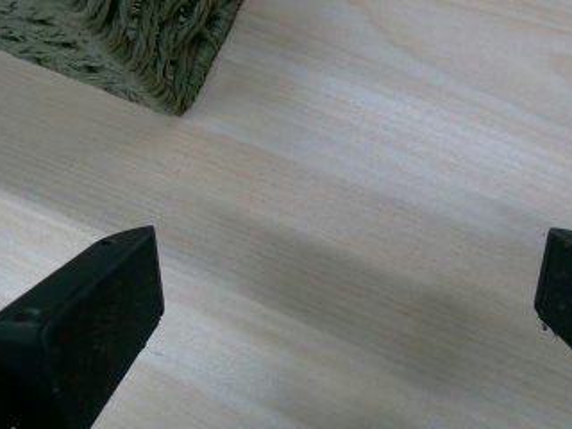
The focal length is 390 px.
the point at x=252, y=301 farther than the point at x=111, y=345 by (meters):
0.055
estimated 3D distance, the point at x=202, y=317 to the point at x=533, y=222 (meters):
0.111
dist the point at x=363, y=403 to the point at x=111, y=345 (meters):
0.078
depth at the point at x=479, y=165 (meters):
0.123
